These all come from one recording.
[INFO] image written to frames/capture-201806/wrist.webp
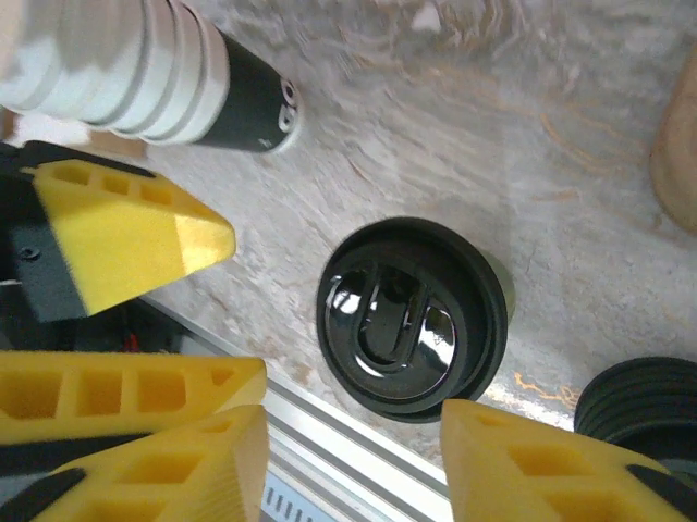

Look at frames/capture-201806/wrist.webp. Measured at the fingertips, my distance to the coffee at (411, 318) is 7.7 centimetres.
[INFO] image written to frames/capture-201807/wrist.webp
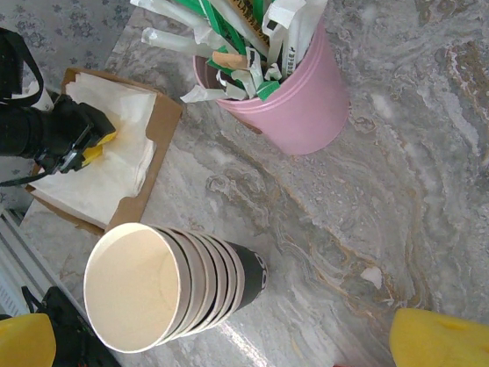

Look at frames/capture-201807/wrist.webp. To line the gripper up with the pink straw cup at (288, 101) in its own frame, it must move 2.6 centimetres up.
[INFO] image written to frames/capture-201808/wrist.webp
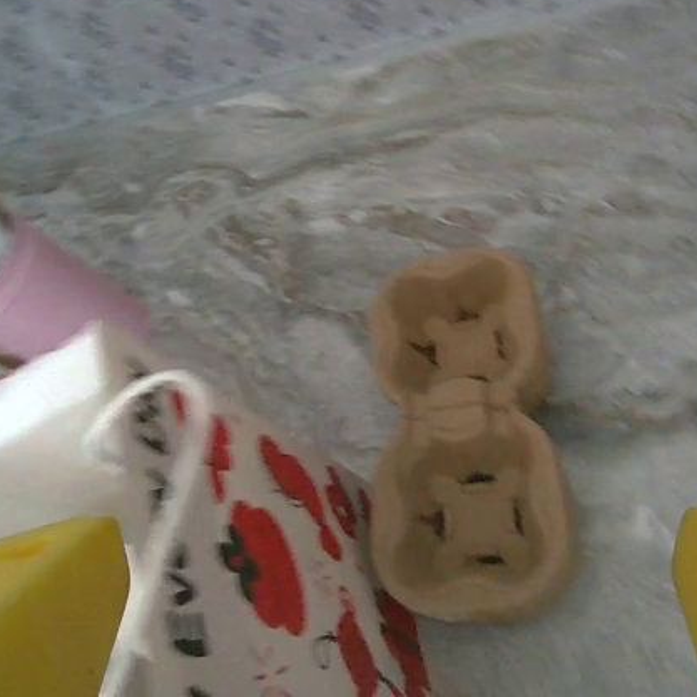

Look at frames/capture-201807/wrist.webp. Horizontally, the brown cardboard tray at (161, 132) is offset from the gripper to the left.
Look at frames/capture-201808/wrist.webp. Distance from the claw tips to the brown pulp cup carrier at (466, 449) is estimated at 28.9 centimetres.
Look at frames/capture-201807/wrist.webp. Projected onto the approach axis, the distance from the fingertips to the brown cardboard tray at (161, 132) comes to 39.0 centimetres.
